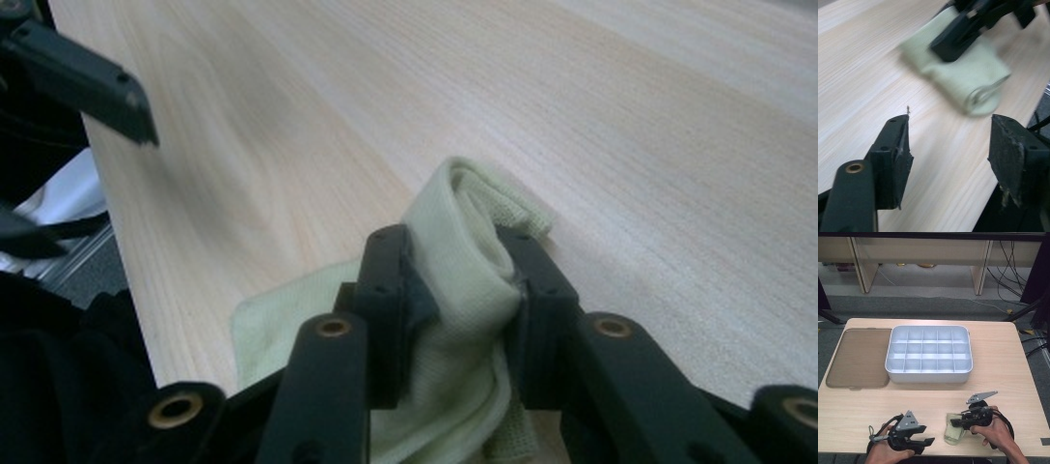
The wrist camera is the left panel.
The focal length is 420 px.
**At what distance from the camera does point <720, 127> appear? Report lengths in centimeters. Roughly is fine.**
approx. 11 centimeters

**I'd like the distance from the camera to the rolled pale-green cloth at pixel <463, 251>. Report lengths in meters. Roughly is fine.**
approx. 0.08 meters

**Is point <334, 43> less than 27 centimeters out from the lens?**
yes

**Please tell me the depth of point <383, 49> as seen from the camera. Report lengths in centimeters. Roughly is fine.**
approx. 17 centimeters

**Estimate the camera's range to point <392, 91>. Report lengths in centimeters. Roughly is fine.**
approx. 16 centimeters

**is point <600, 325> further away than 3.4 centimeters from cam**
yes

